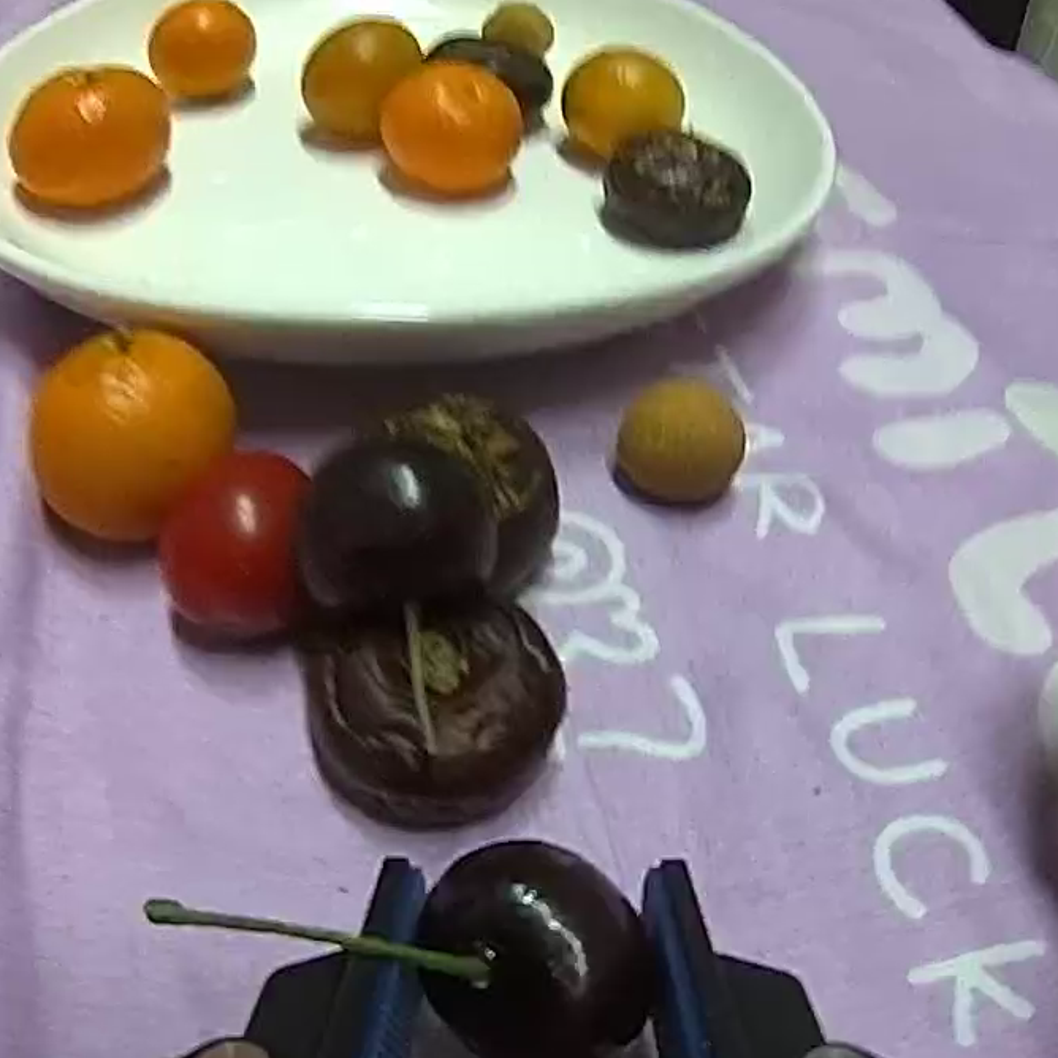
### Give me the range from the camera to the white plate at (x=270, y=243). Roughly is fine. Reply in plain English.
Its depth is about 23cm.

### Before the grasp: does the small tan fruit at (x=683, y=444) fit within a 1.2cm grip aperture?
no

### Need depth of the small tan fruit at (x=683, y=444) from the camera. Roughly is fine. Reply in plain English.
Looks like 19cm.

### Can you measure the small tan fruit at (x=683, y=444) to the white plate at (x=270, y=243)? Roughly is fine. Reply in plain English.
It comes to 12cm.

